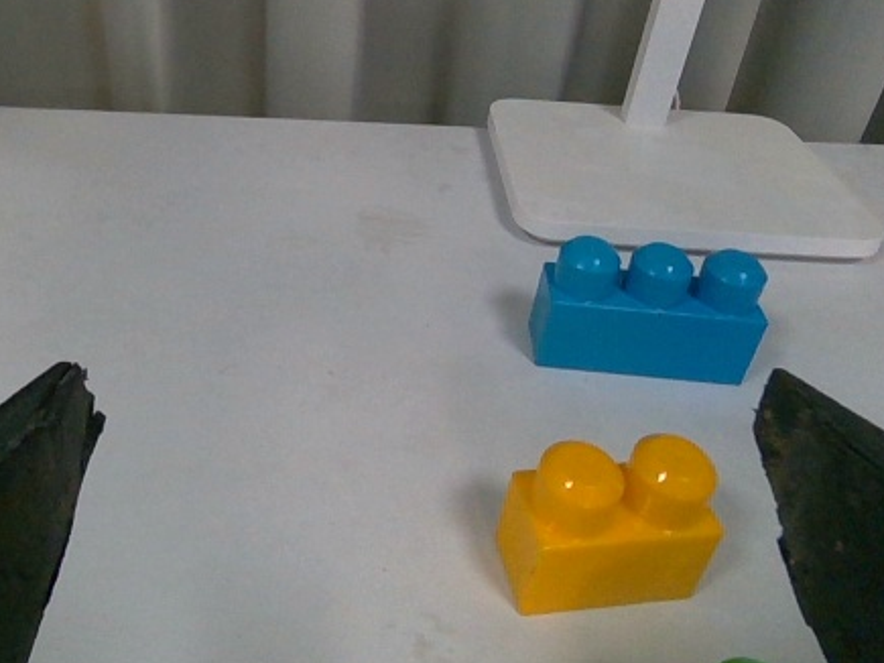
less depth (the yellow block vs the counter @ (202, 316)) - The yellow block.
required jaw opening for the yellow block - 72 mm.
